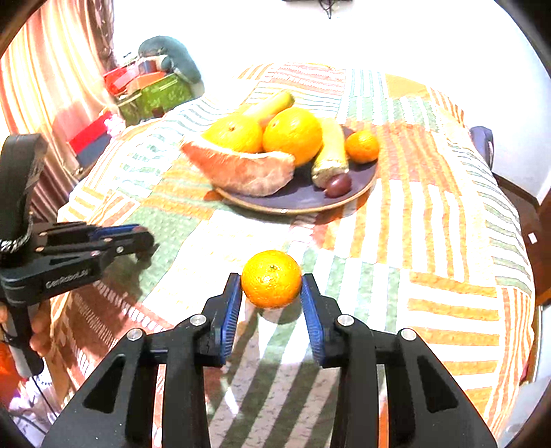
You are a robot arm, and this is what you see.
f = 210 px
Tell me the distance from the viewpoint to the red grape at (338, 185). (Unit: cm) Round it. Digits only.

18

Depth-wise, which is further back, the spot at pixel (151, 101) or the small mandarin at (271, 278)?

spot at pixel (151, 101)

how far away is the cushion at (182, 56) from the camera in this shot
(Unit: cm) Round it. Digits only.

104

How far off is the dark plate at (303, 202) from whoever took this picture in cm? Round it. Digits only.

19

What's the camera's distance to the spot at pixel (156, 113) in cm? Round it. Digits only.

95

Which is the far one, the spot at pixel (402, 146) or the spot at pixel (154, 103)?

spot at pixel (154, 103)

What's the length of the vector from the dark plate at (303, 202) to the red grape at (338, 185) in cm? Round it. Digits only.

4

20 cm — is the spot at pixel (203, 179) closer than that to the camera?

Nope

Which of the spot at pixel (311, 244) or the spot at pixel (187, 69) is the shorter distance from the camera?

spot at pixel (311, 244)

